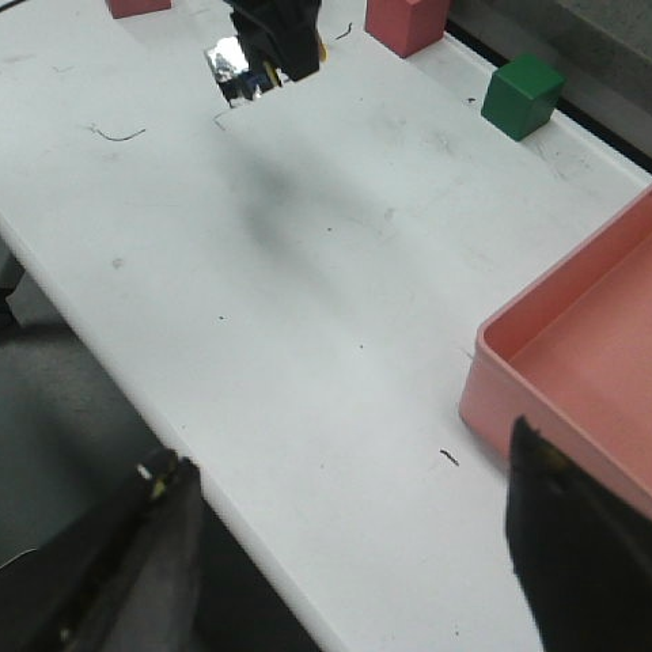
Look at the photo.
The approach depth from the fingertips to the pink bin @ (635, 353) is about 359 millimeters.
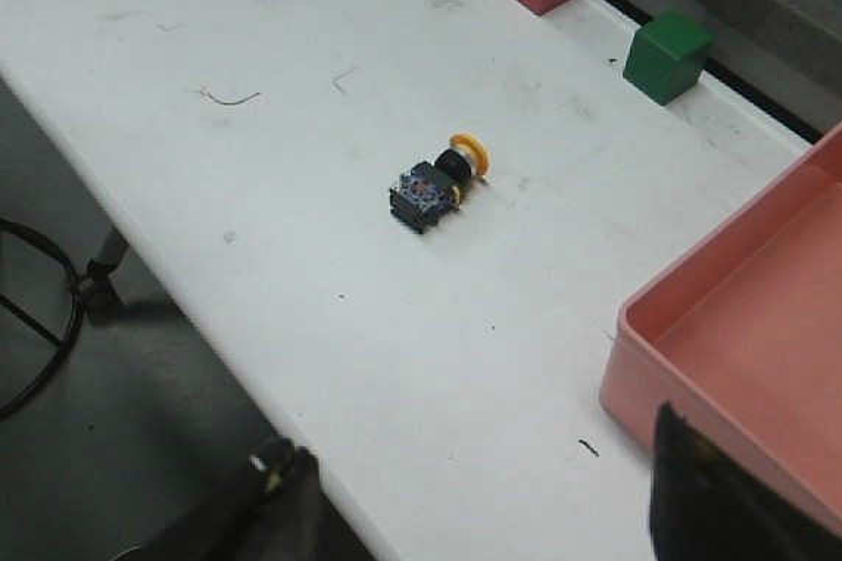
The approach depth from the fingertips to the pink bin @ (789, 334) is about 357 millimeters.
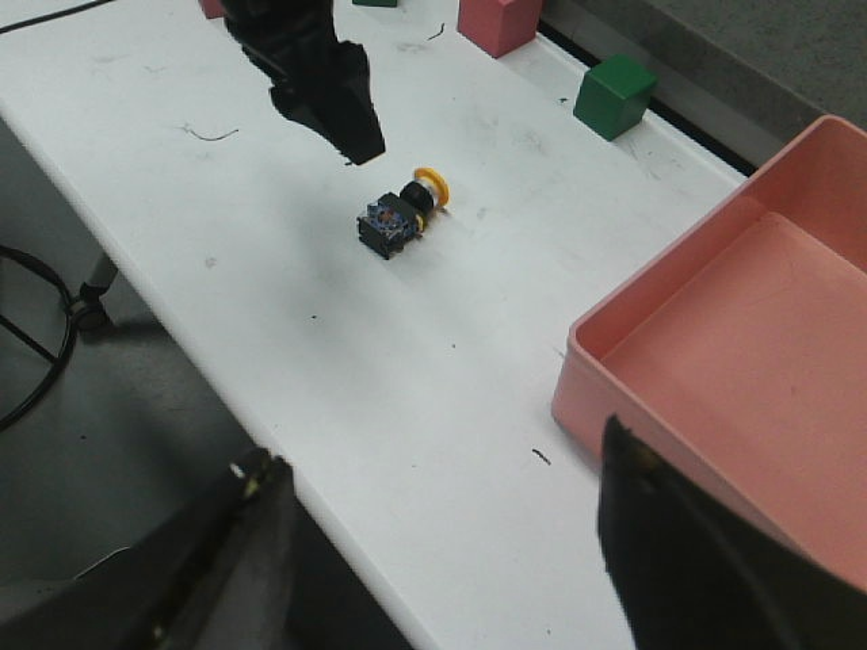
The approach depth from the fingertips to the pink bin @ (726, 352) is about 358 millimeters.
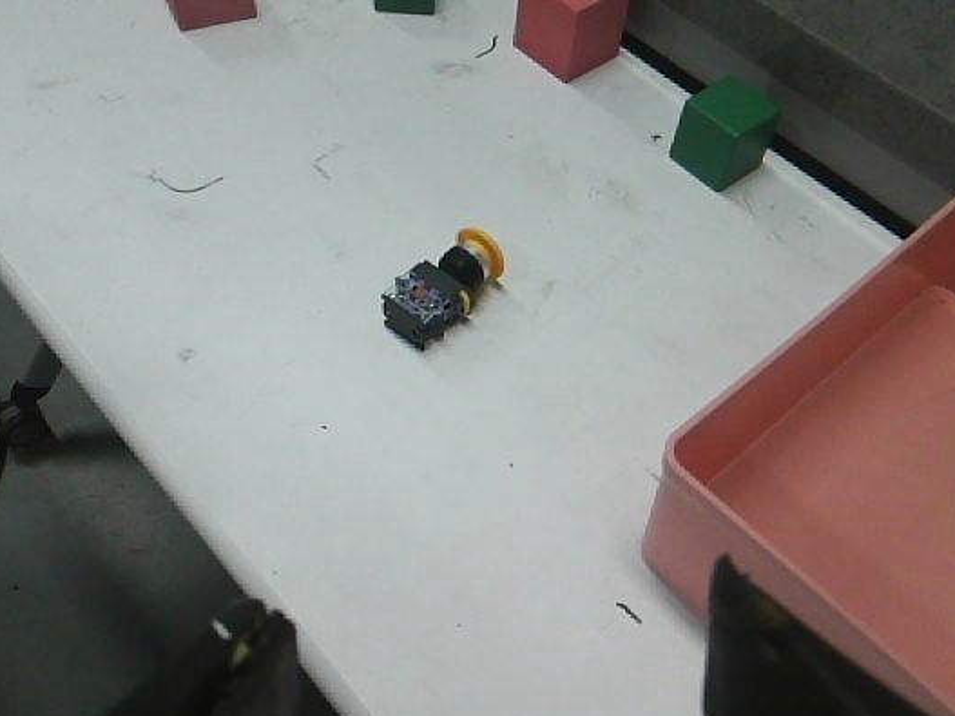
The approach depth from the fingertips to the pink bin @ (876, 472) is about 357 millimeters.
